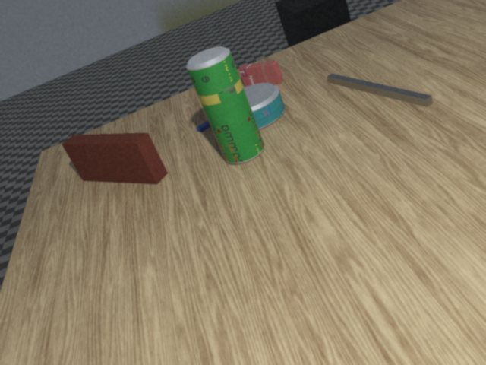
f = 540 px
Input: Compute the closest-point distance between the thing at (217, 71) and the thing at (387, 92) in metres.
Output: 0.15 m
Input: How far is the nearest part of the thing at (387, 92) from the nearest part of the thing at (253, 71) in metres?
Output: 0.09 m
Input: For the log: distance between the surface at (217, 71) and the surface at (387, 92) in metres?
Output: 0.22 m
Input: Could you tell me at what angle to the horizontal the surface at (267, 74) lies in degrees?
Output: 90 deg
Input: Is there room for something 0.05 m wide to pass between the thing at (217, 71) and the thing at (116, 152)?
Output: yes
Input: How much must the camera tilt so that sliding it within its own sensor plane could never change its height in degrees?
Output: 60 deg
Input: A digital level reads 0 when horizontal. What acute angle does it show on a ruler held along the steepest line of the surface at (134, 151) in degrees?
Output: 90 deg
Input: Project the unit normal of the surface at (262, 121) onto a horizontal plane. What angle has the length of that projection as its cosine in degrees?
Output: 0 deg
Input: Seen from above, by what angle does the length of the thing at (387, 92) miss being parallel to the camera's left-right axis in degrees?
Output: 59 deg
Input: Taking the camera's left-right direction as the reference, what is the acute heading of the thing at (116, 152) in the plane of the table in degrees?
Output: 31 deg
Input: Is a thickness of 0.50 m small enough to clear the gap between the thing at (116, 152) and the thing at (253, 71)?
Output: no
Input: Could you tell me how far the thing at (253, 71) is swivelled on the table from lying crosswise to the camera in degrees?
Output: 29 deg
